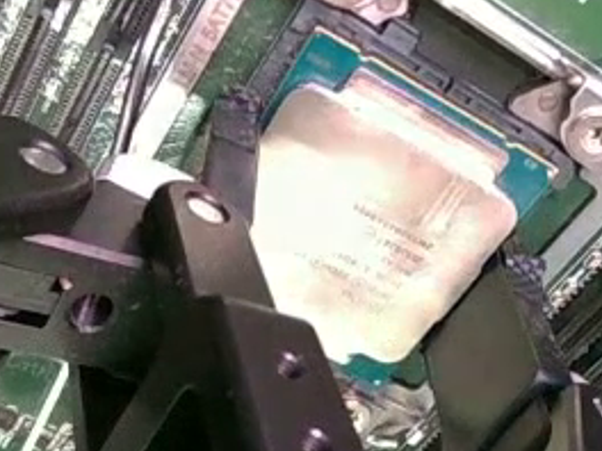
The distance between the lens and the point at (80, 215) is 11 centimetres.
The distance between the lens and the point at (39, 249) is 10 centimetres.
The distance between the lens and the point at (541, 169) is 15 centimetres.
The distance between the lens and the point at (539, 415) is 12 centimetres.
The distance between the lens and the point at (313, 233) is 15 centimetres.
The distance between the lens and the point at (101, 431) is 10 centimetres.
